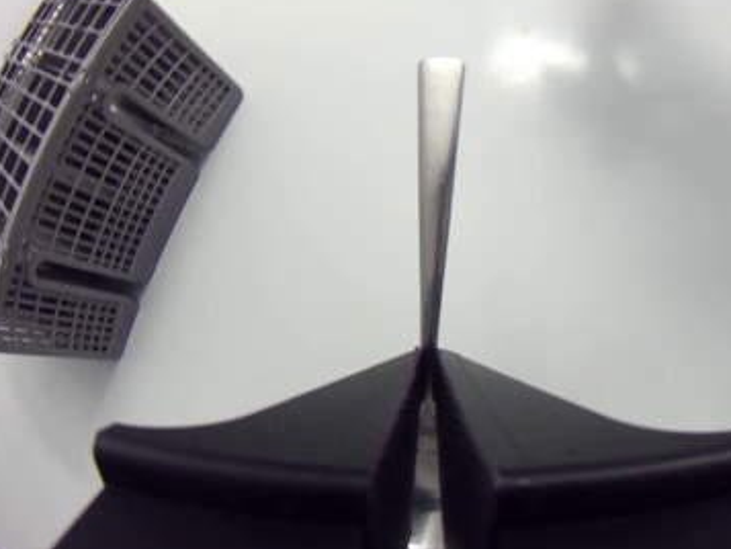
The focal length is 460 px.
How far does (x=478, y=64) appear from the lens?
9.60 inches

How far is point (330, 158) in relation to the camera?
26.4 centimetres

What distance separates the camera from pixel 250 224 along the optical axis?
27.4 cm

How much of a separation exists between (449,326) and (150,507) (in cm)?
19.6

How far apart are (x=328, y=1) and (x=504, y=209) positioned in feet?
0.657

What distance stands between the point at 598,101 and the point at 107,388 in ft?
1.221

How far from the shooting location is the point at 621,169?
20.9 centimetres

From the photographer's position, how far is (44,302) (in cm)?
22.2

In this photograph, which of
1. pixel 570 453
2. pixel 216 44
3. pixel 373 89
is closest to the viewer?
pixel 570 453

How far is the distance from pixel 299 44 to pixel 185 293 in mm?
183

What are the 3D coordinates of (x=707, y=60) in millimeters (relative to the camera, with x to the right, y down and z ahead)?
(199, -126, 198)

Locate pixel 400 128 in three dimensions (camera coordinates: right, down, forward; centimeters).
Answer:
(1.9, -8.2, 25.2)

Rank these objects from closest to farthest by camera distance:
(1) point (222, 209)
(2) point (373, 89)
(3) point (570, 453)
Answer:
(3) point (570, 453) < (2) point (373, 89) < (1) point (222, 209)

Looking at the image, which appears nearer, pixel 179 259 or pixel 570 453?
pixel 570 453

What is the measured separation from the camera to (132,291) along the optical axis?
0.960 ft

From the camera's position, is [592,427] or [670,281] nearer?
[592,427]

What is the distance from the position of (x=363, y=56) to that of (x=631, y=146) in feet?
0.560

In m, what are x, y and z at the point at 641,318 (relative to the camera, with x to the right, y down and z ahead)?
(0.132, 0.023, 0.195)

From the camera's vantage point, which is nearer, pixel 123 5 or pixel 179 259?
pixel 123 5

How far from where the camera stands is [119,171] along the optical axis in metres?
0.240

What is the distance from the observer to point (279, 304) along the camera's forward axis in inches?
10.18

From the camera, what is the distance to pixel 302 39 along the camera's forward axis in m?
0.289

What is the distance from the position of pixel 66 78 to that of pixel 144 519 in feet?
0.784
